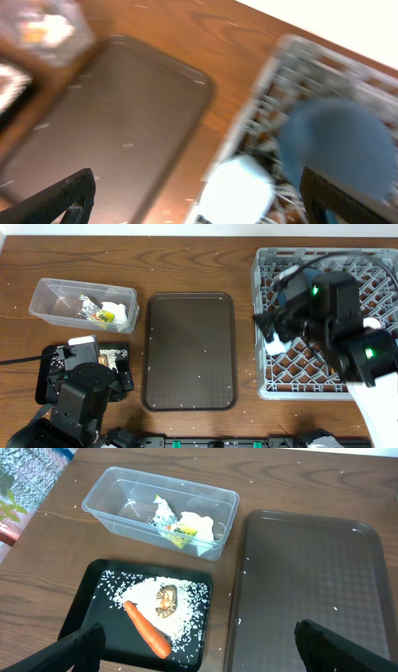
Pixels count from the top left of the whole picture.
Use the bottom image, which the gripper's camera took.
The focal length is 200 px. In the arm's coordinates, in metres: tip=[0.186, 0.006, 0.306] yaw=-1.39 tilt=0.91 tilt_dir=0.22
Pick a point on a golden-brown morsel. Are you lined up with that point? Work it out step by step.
Golden-brown morsel: at (166, 600)
Going straight down, the gripper lands at: (206, 650)
Offset right in the image ≈ -0.078 m
Offset up in the image ≈ 0.090 m
Image right, in the arm's axes = (cos(yaw), sin(yaw)) = (cos(-1.39), sin(-1.39)) = (0.180, -0.984)
Image up, in the arm's axes = (-sin(yaw), cos(yaw)) = (0.984, 0.180)
Move = offset right × image right + offset up × image up = -0.078 × (0.180, -0.984) + 0.090 × (0.984, 0.180) = (0.075, 0.093) m
Goal = tip + move = (0.186, 0.006) + (0.075, 0.093) = (0.261, 0.099) m
Distance to move = √(0.075² + 0.093²) = 0.119 m
Lined up (within 0.02 m)? 0.119 ≥ 0.02, so no
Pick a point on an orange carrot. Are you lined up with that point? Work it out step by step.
Orange carrot: at (147, 629)
Going straight down, the gripper lands at: (206, 650)
Offset right in the image ≈ -0.109 m
Offset up in the image ≈ 0.034 m
Image right, in the arm's axes = (cos(yaw), sin(yaw)) = (cos(-1.39), sin(-1.39)) = (0.180, -0.984)
Image up, in the arm's axes = (-sin(yaw), cos(yaw)) = (0.984, 0.180)
Move = offset right × image right + offset up × image up = -0.109 × (0.180, -0.984) + 0.034 × (0.984, 0.180) = (0.014, 0.113) m
Goal = tip + move = (0.186, 0.006) + (0.014, 0.113) = (0.200, 0.119) m
Distance to move = √(0.014² + 0.113²) = 0.114 m
Lined up (within 0.02 m)? 0.114 ≥ 0.02, so no
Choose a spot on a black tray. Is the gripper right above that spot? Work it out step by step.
Black tray: at (106, 588)
Going straight down, the gripper lands at: (206, 650)
Offset right in the image ≈ -0.217 m
Offset up in the image ≈ 0.121 m
Image right, in the arm's axes = (cos(yaw), sin(yaw)) = (cos(-1.39), sin(-1.39)) = (0.180, -0.984)
Image up, in the arm's axes = (-sin(yaw), cos(yaw)) = (0.984, 0.180)
Move = offset right × image right + offset up × image up = -0.217 × (0.180, -0.984) + 0.121 × (0.984, 0.180) = (0.080, 0.235) m
Goal = tip + move = (0.186, 0.006) + (0.080, 0.235) = (0.266, 0.241) m
Distance to move = √(0.080² + 0.235²) = 0.248 m
Lined up (within 0.02 m)? 0.248 ≥ 0.02, so no
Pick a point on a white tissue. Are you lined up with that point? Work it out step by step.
White tissue: at (200, 525)
Going straight down, the gripper lands at: (206, 650)
Offset right in the image ≈ -0.012 m
Offset up in the image ≈ 0.262 m
Image right, in the arm's axes = (cos(yaw), sin(yaw)) = (cos(-1.39), sin(-1.39)) = (0.180, -0.984)
Image up, in the arm's axes = (-sin(yaw), cos(yaw)) = (0.984, 0.180)
Move = offset right × image right + offset up × image up = -0.012 × (0.180, -0.984) + 0.262 × (0.984, 0.180) = (0.256, 0.059) m
Goal = tip + move = (0.186, 0.006) + (0.256, 0.059) = (0.442, 0.065) m
Distance to move = √(0.256² + 0.059²) = 0.263 m
Lined up (within 0.02 m)? 0.263 ≥ 0.02, so no
